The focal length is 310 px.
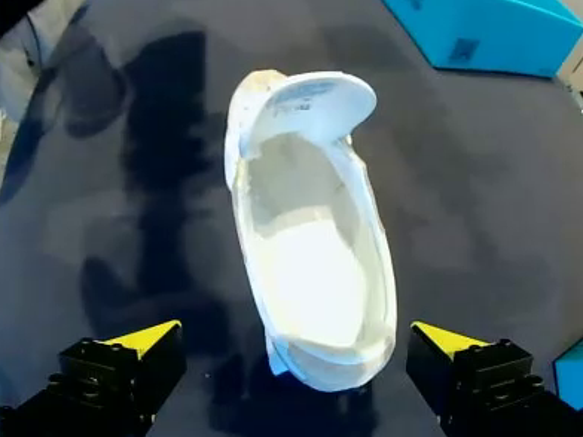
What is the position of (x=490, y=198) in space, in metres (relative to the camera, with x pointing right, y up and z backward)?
(0.219, 0.022, -0.296)

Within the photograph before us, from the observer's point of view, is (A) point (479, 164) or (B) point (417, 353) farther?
(A) point (479, 164)

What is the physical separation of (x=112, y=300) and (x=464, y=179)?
38.2 centimetres

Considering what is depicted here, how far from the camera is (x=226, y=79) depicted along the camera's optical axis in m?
0.358

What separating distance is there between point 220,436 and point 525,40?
2.021 ft

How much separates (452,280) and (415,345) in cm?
18.9

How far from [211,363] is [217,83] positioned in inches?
12.26

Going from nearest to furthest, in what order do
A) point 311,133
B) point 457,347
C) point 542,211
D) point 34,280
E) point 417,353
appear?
point 457,347 → point 417,353 → point 311,133 → point 34,280 → point 542,211

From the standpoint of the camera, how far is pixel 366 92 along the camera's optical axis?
0.471 feet

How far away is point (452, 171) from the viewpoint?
12.13 inches

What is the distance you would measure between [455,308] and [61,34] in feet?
2.689

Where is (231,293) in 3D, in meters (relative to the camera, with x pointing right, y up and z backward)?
(-0.051, -0.064, -0.259)

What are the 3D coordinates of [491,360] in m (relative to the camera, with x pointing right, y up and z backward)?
(0.054, -0.039, -0.065)

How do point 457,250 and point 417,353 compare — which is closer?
point 417,353

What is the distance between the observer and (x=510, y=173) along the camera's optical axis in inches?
12.19

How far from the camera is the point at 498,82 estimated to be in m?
0.373

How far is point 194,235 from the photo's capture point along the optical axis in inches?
10.99

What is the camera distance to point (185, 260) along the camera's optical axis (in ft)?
0.884

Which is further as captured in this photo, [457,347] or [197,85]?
[197,85]

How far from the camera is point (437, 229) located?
0.282m

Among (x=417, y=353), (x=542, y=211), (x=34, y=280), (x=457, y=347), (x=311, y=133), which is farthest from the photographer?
(x=542, y=211)

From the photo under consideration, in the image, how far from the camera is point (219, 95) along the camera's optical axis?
34.6 centimetres

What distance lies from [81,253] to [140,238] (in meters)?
0.074
